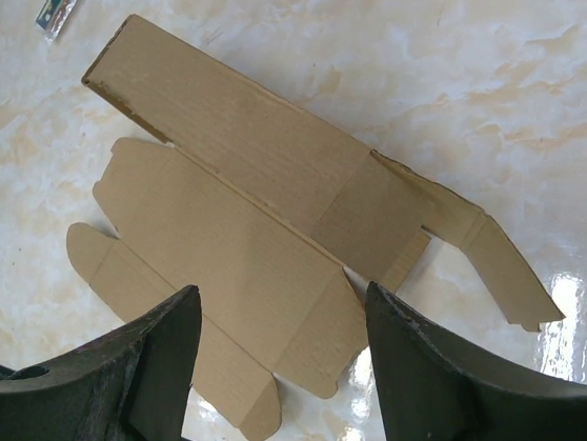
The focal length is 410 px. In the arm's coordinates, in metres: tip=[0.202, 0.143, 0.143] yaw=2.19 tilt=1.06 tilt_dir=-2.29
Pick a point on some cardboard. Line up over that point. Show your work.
Cardboard: at (275, 200)
Spot straight below the gripper: (362, 293)
Offset right in the image ≈ -0.019 m
Offset up in the image ≈ 0.043 m
Image right, in the arm's axes = (cos(yaw), sin(yaw)) = (cos(2.19), sin(2.19)) = (-0.580, 0.814)
Image up, in the arm's axes = (-sin(yaw), cos(yaw)) = (-0.814, -0.580)
Move = offset right * image right + offset up * image up = -0.019 * (-0.580, 0.814) + 0.043 * (-0.814, -0.580) = (-0.024, -0.040) m
Target = tip + move = (0.202, 0.143) + (-0.024, -0.040) = (0.178, 0.103) m
Distance to move = sqrt((-0.024)^2 + (-0.040)^2) = 0.047 m
Already lined up (within 0.02 m)? 0.047 >= 0.02, so no
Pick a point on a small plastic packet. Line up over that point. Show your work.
Small plastic packet: at (61, 0)
Spot straight below the gripper: (362, 293)
Offset right in the image ≈ -0.282 m
Offset up in the image ≈ 0.277 m
Image right, in the arm's axes = (cos(yaw), sin(yaw)) = (cos(2.19), sin(2.19)) = (-0.580, 0.814)
Image up, in the arm's axes = (-sin(yaw), cos(yaw)) = (-0.814, -0.580)
Move = offset right * image right + offset up * image up = -0.282 * (-0.580, 0.814) + 0.277 * (-0.814, -0.580) = (-0.062, -0.390) m
Target = tip + move = (0.202, 0.143) + (-0.062, -0.390) = (0.140, -0.247) m
Distance to move = sqrt((-0.062)^2 + (-0.390)^2) = 0.395 m
Already lined up (within 0.02 m)? 0.395 >= 0.02, so no
